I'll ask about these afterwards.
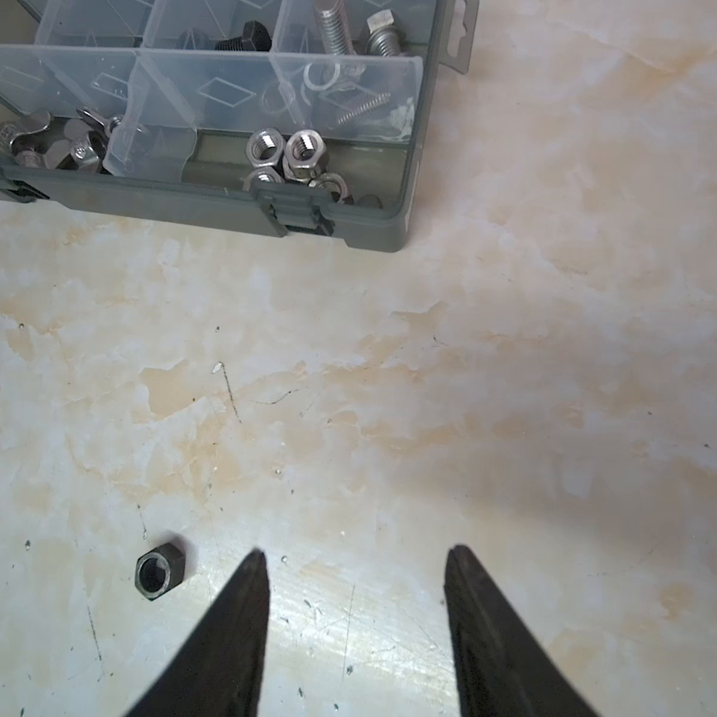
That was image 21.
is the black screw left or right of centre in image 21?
left
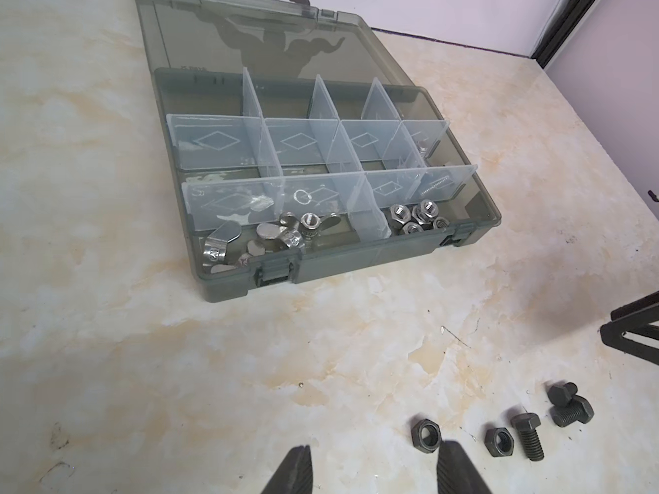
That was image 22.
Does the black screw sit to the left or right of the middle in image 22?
right
